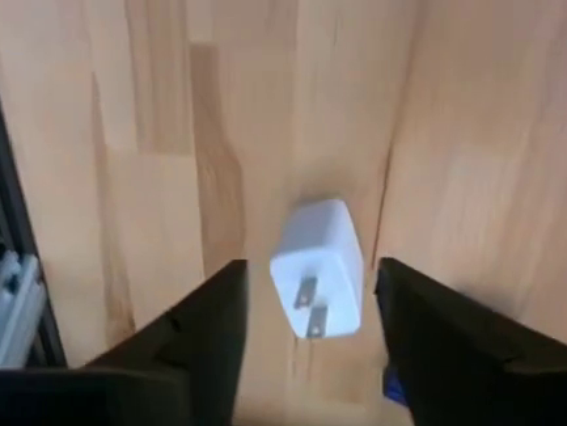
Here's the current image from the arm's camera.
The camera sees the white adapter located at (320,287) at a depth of 6 inches.
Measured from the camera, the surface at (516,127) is 6 inches away.
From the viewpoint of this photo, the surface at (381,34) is 6 inches away.
